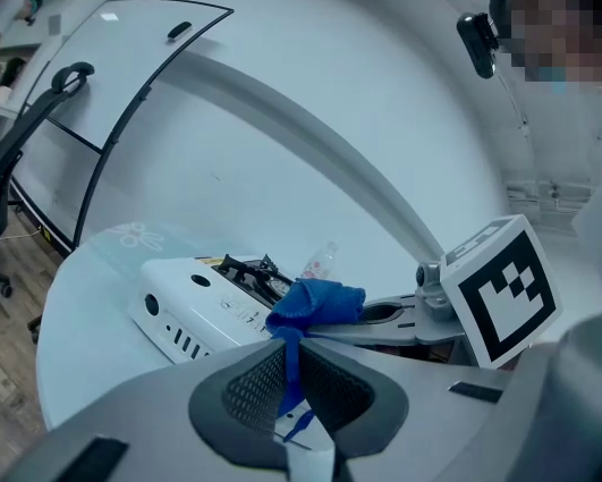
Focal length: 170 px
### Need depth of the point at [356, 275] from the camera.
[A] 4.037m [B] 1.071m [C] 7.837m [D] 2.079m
B

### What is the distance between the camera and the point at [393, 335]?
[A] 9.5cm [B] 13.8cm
A

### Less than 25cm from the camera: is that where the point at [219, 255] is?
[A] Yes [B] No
B

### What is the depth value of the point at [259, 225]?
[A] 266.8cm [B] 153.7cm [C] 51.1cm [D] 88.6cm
D

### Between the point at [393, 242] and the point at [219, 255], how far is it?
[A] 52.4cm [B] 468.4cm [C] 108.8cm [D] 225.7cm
C

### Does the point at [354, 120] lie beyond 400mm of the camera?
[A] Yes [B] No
A

